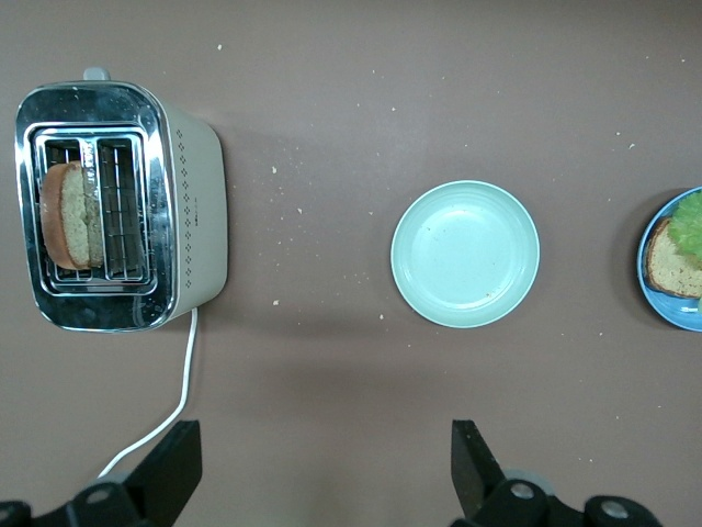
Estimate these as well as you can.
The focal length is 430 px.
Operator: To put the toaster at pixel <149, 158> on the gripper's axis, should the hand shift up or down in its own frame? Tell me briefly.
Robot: You'd move up.
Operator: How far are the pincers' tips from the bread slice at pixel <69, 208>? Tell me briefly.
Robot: 14.1 inches.
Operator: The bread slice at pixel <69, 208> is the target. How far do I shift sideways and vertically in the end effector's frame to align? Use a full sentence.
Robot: It's 10.0 inches to the left and 3.8 inches up in the gripper's frame.
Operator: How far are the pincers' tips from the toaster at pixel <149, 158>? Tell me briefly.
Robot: 13.8 inches.
